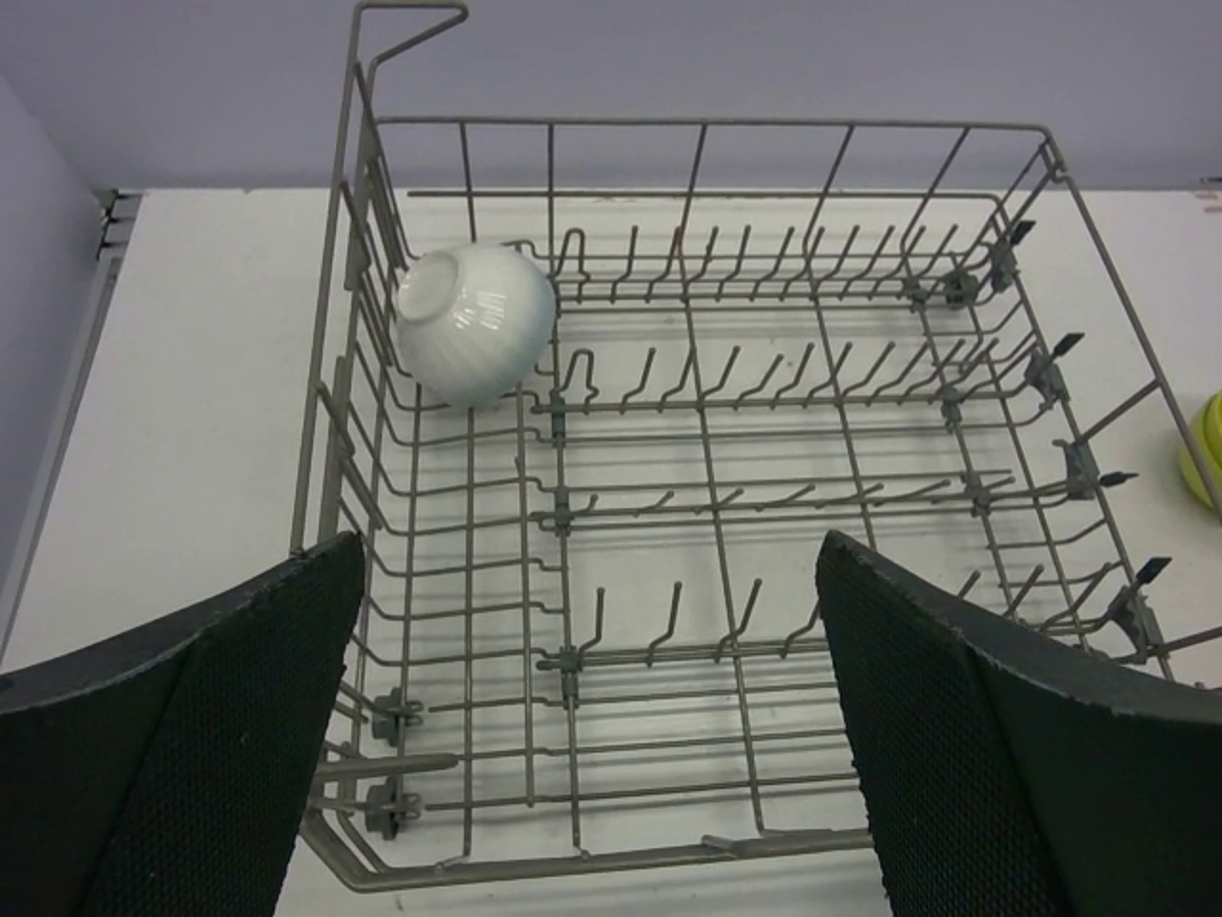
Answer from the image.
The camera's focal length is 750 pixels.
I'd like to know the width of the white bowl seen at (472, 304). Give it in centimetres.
11.0 centimetres

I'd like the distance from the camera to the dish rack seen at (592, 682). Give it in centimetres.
48.5 centimetres

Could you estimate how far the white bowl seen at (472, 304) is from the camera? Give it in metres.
0.482 metres

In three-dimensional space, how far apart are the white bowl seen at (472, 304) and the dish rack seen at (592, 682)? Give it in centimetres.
25.8 centimetres

